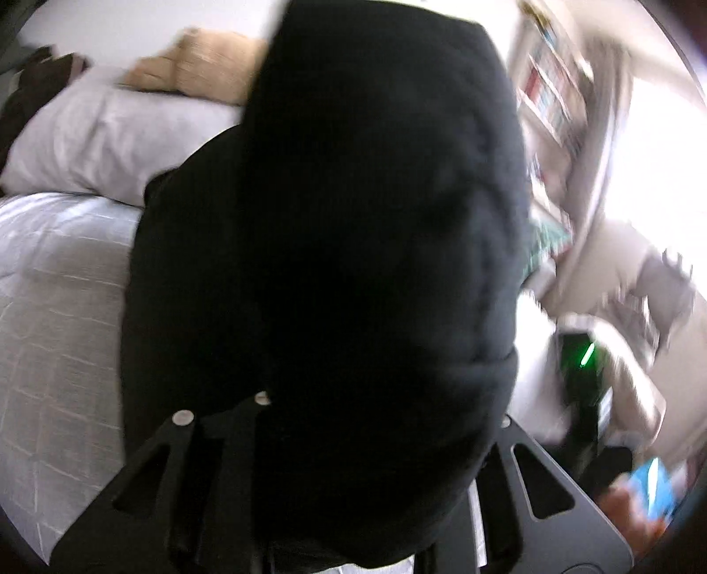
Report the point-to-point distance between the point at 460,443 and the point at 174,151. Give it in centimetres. 56.9 cm
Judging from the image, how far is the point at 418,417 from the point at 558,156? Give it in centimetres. 260.5 cm
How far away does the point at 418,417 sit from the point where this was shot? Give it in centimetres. 6.0 cm
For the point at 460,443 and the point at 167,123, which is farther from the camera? the point at 167,123
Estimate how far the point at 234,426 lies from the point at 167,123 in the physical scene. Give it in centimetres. 58.8 cm
